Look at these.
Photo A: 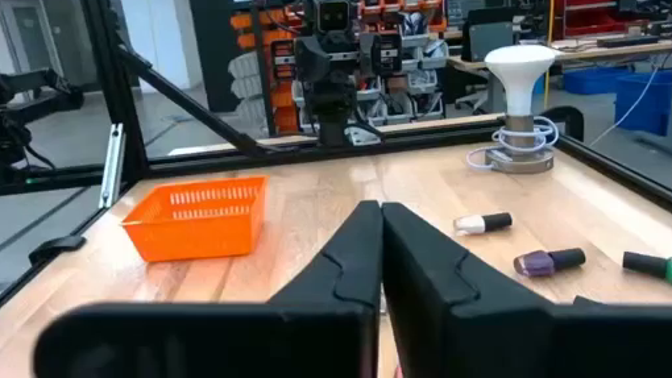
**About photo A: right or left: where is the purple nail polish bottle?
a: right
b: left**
a

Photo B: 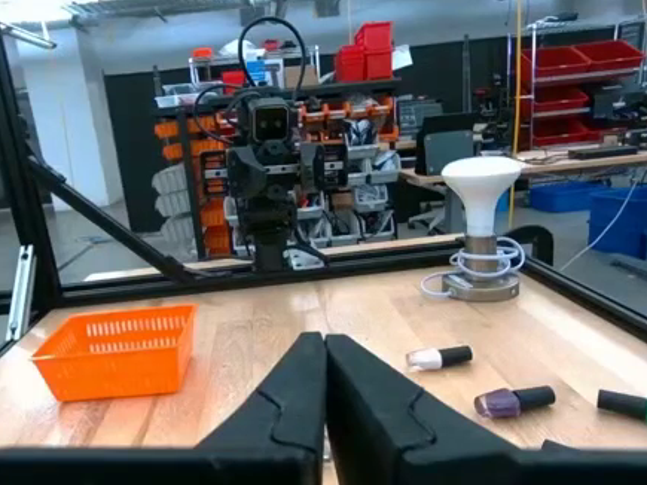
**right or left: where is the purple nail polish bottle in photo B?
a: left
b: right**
b

